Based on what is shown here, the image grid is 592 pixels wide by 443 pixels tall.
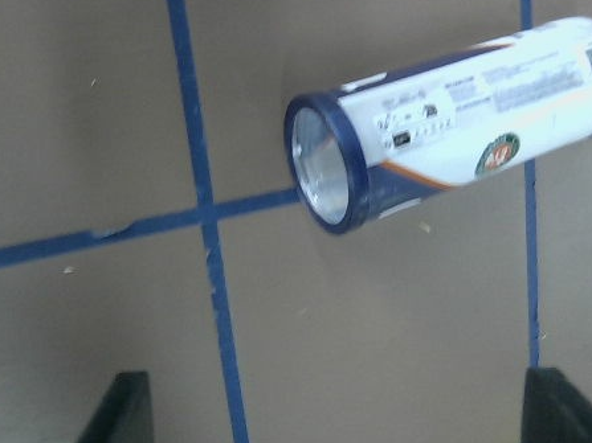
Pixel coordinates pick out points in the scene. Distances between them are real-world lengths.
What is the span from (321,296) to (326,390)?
2.55 inches

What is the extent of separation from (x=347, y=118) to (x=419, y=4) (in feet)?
0.42

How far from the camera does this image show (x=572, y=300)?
1.595 feet

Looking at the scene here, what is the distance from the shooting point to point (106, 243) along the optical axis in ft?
1.10

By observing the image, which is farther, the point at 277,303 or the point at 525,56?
the point at 277,303

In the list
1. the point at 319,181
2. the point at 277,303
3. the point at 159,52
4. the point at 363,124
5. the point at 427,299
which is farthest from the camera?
the point at 427,299

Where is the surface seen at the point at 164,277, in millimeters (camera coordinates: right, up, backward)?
(-74, -32, -350)

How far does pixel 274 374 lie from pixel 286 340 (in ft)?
0.08

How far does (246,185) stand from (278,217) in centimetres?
2.8

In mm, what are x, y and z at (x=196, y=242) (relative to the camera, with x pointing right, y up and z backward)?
(-57, -12, -355)

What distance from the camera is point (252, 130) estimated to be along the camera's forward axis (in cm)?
35.8

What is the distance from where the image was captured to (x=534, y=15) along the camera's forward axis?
42.8 centimetres

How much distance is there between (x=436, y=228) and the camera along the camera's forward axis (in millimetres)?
422

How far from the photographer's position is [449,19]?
40.0 centimetres

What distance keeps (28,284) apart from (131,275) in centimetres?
5.3

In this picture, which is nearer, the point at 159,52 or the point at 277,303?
the point at 159,52

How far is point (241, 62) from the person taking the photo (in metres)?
0.35

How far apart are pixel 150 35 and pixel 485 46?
0.19m

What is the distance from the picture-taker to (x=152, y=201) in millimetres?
341

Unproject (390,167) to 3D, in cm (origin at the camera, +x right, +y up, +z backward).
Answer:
(4.7, 2.7, -31.1)

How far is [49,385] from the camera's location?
1.092 feet

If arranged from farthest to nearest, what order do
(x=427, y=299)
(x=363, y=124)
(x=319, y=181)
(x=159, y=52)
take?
(x=427, y=299), (x=319, y=181), (x=159, y=52), (x=363, y=124)

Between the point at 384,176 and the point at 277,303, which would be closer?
the point at 384,176
